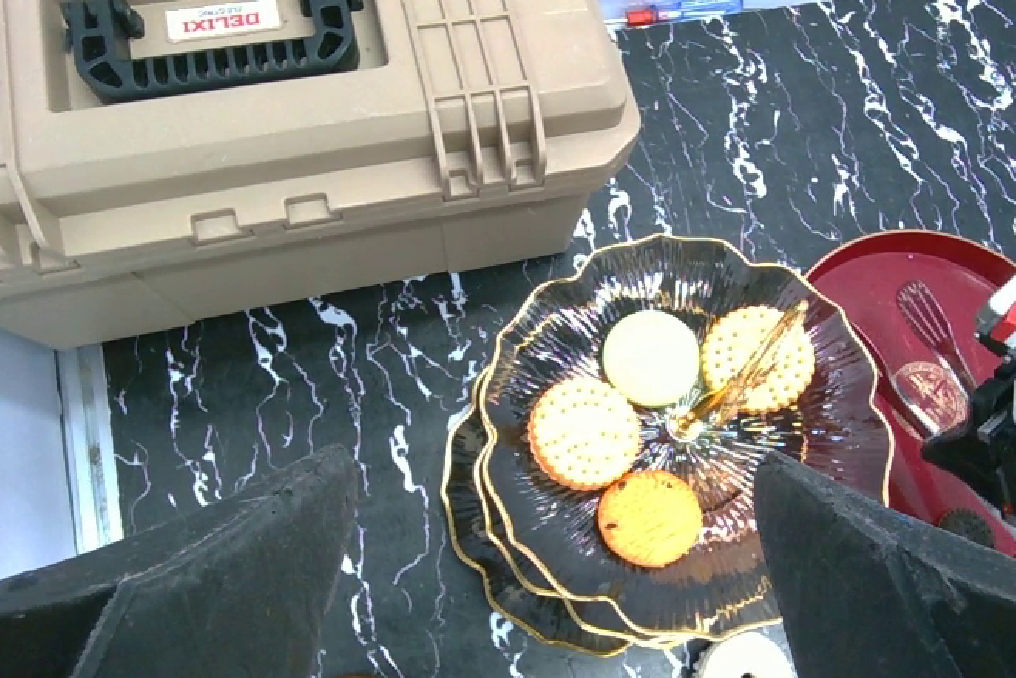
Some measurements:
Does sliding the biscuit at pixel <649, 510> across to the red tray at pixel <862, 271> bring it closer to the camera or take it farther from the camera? farther
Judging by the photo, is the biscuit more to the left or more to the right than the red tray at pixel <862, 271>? left
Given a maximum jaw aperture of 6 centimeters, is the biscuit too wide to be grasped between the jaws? Nope
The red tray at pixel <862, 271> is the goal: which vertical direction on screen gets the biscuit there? up
